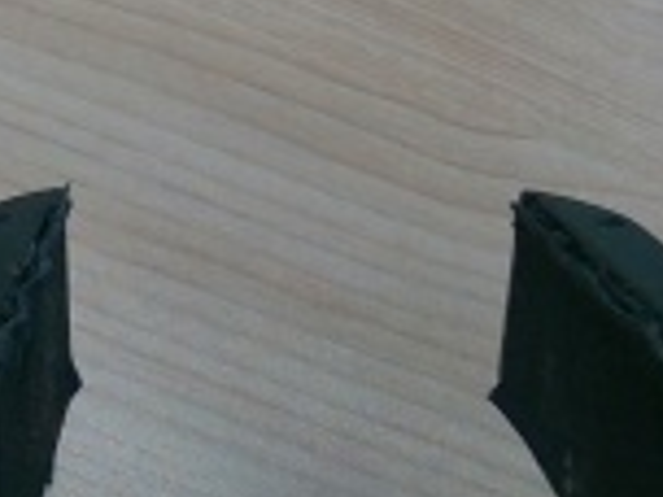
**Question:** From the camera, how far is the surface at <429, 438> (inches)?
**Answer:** 5.9 inches.

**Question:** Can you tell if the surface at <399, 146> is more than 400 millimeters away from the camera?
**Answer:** No.

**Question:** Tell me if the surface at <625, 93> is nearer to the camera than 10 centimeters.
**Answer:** No.

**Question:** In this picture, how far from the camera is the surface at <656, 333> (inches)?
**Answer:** 3.0 inches.

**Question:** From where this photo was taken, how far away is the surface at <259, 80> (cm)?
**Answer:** 18.1 centimeters.

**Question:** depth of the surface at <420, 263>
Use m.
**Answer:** 0.166 meters.

